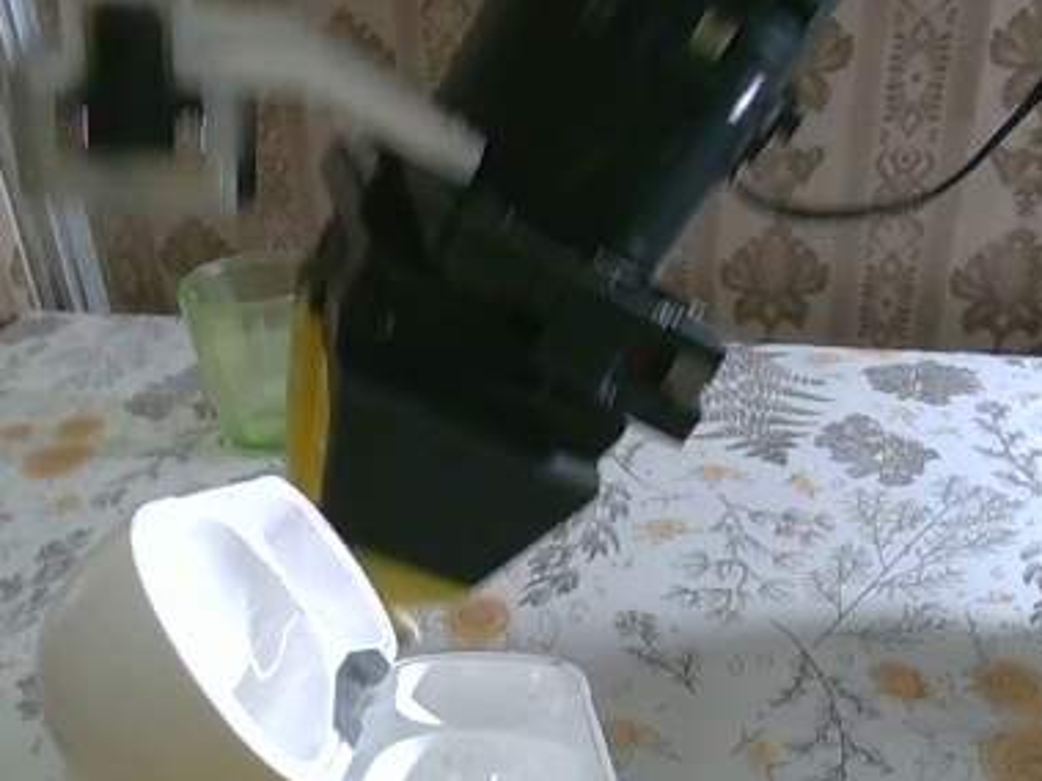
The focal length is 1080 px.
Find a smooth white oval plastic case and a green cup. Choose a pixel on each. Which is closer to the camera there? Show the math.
Smooth white oval plastic case: pixel (215, 633), depth ≈ 6.5 cm
Green cup: pixel (235, 301), depth ≈ 58.6 cm
Compare the depths: 6.5 < 58.6
Closer: smooth white oval plastic case
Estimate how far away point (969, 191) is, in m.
0.630
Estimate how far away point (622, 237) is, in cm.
19.4
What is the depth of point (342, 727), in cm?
7.4
